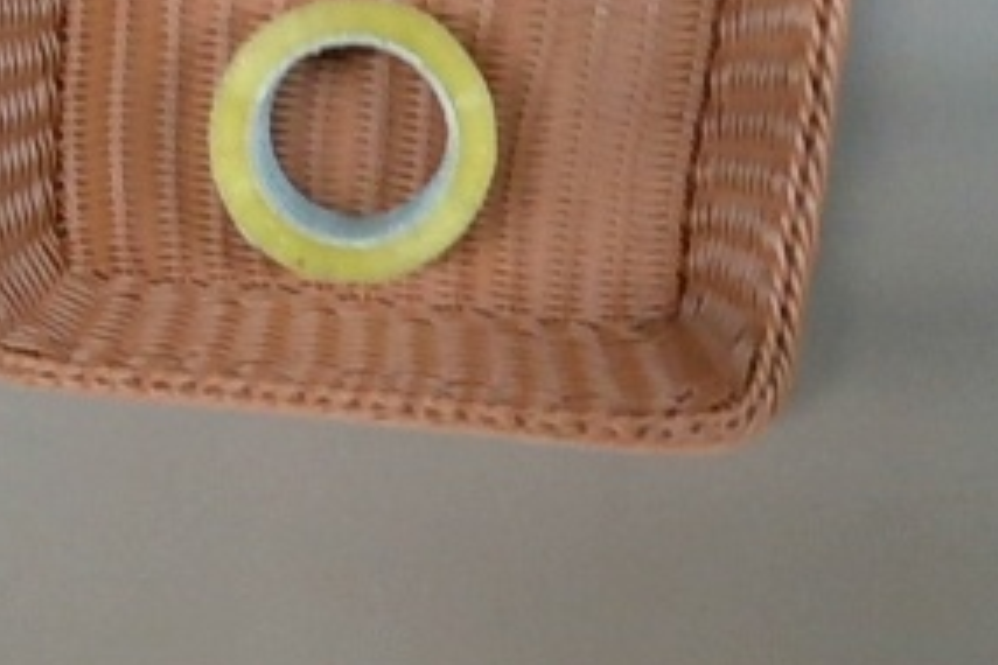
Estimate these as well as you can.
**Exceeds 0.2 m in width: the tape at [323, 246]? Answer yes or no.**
no

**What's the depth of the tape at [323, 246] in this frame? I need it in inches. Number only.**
21.6

